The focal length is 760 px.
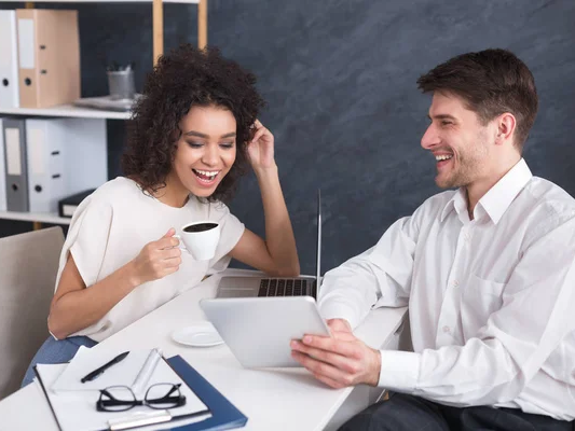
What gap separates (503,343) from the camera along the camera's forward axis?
1442mm

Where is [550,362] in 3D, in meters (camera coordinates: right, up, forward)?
(0.53, -0.29, 1.53)

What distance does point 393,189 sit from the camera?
2971 millimetres

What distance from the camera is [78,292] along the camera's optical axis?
178 centimetres

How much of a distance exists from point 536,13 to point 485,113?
120cm

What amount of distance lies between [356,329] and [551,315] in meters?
0.43

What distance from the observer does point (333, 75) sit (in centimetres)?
296

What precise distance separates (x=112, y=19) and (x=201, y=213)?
1438 millimetres

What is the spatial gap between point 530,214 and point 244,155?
85cm

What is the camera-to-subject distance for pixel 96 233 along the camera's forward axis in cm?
184

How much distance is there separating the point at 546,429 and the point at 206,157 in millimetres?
988

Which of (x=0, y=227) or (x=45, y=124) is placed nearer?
(x=45, y=124)

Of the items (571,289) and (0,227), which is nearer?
(571,289)

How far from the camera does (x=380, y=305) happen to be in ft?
6.01

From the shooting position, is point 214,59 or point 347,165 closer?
point 214,59

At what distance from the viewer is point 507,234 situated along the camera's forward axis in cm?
163

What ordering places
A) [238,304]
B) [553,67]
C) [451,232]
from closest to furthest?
[238,304], [451,232], [553,67]

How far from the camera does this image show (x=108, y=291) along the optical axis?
5.75 ft

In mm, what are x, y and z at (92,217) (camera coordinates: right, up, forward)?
(-471, -4, 1839)

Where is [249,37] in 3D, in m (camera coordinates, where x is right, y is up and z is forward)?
(-0.15, 0.71, 3.03)

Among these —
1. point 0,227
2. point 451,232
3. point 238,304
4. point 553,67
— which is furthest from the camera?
point 0,227

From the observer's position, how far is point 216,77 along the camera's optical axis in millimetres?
1913

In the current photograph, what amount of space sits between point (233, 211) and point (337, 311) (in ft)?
5.29
